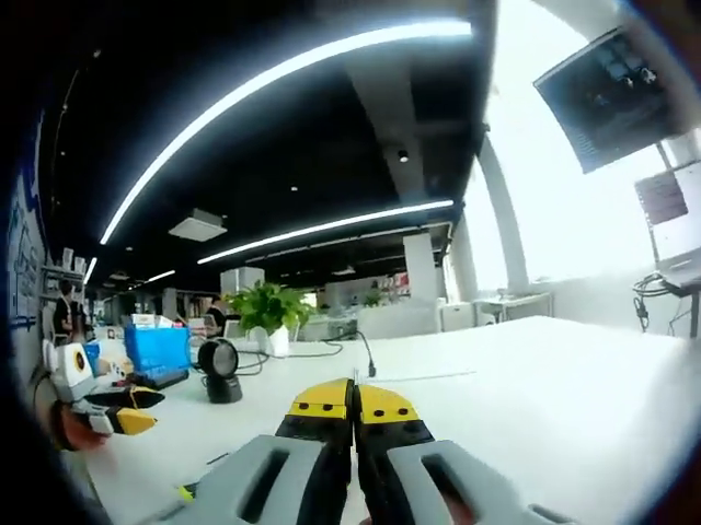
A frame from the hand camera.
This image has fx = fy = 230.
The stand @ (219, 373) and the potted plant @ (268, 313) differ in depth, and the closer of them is the stand.
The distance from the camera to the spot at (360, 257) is 5.63 m.
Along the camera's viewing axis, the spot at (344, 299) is 5.52 m out.
